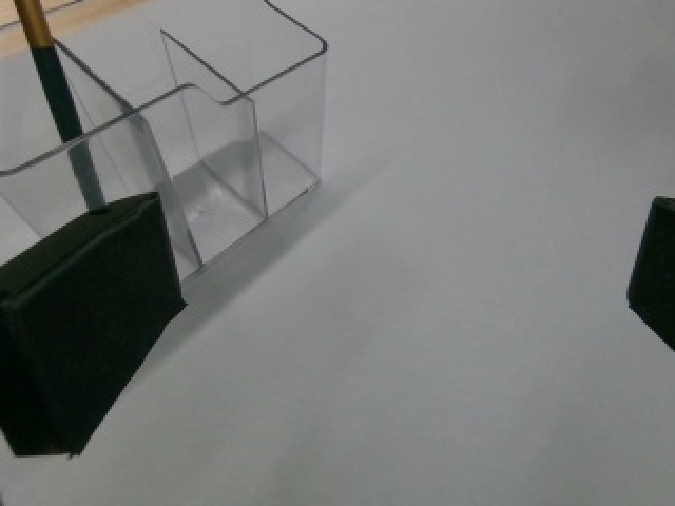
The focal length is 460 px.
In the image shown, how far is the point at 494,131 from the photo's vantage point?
0.971ft

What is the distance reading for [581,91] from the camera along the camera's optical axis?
32.5 cm

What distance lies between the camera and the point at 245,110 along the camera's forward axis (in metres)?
0.18

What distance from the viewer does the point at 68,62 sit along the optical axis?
16.5cm

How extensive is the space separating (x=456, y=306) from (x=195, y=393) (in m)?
0.13

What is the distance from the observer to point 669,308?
0.249 ft

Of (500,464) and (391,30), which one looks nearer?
(500,464)

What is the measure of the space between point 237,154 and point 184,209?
0.03m

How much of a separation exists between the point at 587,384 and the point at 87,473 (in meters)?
0.22

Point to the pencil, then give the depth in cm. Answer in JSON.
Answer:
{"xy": [60, 100], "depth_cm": 17.0}

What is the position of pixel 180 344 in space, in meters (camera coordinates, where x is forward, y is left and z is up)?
(0.211, 0.069, -0.041)

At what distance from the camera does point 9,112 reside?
0.580 feet

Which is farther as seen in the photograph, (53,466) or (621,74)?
(621,74)

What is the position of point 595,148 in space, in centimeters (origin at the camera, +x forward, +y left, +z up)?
(29.4, -17.4, 7.1)

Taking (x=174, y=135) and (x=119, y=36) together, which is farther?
(x=119, y=36)

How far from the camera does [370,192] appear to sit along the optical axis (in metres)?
0.26

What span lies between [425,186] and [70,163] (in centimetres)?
18.3

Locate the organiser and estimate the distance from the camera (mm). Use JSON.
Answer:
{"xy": [193, 138], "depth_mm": 166}

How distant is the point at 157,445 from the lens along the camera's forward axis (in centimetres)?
18.8
